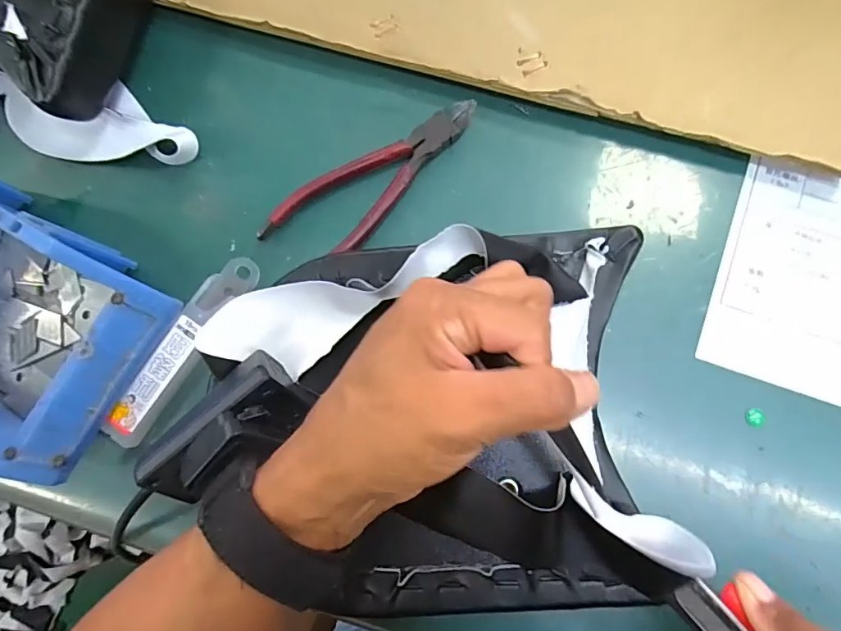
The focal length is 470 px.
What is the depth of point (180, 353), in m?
0.274
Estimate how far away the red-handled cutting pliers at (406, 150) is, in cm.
29.5
